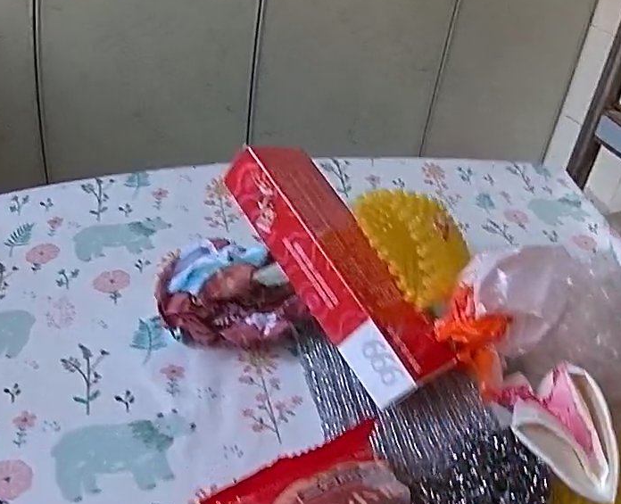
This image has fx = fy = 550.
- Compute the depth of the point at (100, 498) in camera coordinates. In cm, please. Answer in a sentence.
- The distance from the camera to the point at (100, 498) is 19.5 cm.
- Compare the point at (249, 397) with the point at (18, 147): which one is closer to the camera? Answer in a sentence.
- Between the point at (249, 397) and the point at (18, 147), the one closer to the camera is the point at (249, 397).
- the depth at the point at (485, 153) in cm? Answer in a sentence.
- From the viewpoint of this photo, the point at (485, 153) is 128.6 cm away.
